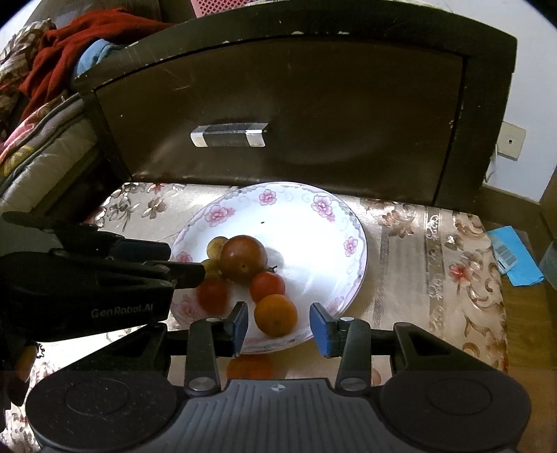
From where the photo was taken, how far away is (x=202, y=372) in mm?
61

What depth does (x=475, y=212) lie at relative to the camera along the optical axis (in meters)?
0.230

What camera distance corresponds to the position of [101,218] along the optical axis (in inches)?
13.55

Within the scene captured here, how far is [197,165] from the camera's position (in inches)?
12.55

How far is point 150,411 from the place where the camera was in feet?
0.141

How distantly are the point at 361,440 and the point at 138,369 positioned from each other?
57mm

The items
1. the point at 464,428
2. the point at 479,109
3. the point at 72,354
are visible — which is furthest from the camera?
the point at 72,354

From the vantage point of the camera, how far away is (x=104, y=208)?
1.178 feet

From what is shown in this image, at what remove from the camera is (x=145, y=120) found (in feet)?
0.919

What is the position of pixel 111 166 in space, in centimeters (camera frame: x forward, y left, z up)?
(37.8, 30.6, 14.4)

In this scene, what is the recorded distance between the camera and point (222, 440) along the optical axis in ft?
0.126

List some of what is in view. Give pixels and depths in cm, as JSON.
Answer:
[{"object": "large dark tomato", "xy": [243, 257], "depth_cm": 21.0}, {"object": "floral plate", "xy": [352, 223], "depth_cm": 22.2}, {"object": "orange", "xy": [276, 314], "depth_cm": 17.6}]

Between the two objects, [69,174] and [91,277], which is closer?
[91,277]

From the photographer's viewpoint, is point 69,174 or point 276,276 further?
point 69,174

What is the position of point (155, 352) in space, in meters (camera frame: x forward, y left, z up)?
(0.066, 0.037, -0.032)

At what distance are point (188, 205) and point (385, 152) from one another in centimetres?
24.7

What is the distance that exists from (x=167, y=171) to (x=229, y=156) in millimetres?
118

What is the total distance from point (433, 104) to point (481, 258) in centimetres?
15.7
